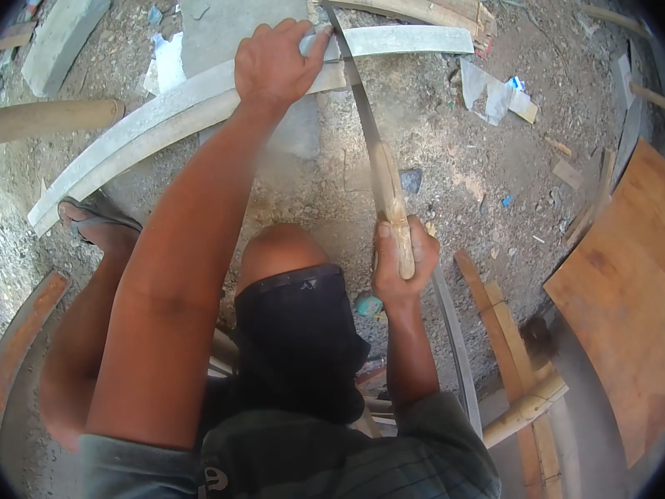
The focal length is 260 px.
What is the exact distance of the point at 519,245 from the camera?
728mm

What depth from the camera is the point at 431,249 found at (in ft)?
0.83

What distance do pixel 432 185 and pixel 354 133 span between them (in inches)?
8.89

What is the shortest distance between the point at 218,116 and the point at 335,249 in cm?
38.4

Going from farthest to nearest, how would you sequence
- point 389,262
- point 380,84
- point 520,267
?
1. point 520,267
2. point 380,84
3. point 389,262

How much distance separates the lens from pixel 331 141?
457 millimetres

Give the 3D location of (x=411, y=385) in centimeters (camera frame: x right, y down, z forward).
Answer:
(12.0, 20.2, 33.1)

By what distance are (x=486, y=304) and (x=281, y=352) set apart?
1.645ft

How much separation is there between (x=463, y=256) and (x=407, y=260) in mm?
493

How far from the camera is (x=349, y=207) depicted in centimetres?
54.0

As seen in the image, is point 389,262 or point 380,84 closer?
point 389,262

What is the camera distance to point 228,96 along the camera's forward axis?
27.8 centimetres

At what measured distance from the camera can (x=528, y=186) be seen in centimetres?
61.0

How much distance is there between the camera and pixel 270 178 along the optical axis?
1.598ft

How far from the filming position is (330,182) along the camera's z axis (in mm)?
506

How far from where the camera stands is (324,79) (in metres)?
0.28

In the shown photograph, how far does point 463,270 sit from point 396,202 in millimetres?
507

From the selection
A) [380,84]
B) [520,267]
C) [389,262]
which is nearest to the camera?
[389,262]

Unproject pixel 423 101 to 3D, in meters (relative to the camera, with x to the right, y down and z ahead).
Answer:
(0.190, -0.307, 0.442)

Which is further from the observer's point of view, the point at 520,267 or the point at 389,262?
the point at 520,267

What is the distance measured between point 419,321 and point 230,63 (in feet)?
1.41

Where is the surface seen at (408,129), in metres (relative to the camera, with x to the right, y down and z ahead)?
(0.157, -0.245, 0.469)
